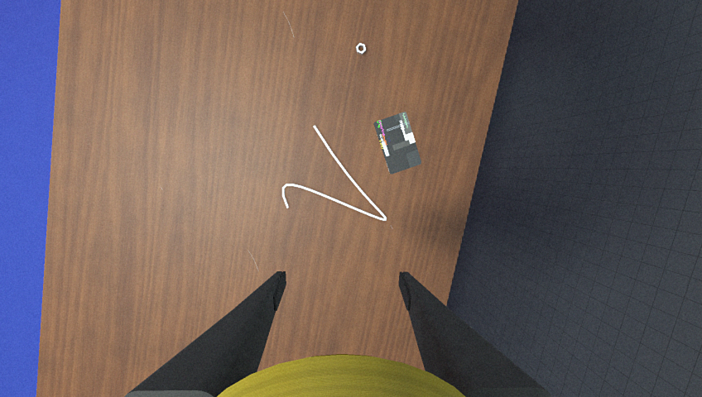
> What is the depth value of the card at 397,142? Use cm. Roughly is fine. Don't use digits.
Forty-two centimetres
> Needed: the hand-frame displacement taking the fingertips to the nut at 360,45. Use cm. Roughly is fine. Don't use digits.
Three centimetres right, then nineteen centimetres up, then thirty-one centimetres forward
> Give me the in-plane correction for aiming the gripper at the card at 397,142. Use cm. Roughly is fine. Don't use digits.
Nine centimetres right, then five centimetres up
> How far left or right should I steer the arm to line up with pixel 322,143? Use cm. Roughly is fine. Don't use digits.
Three centimetres left
> What move in the plane at right angles to the fingers makes the tool tip face pixel 361,127 head-on? Use cm. Roughly is fine. Don't use digits.
Three centimetres right, then eight centimetres up
> How much farther forward along the tool axis is pixel 361,127 than the fingertips? Use cm. Roughly is fine. Don't use digits.
Thirty centimetres
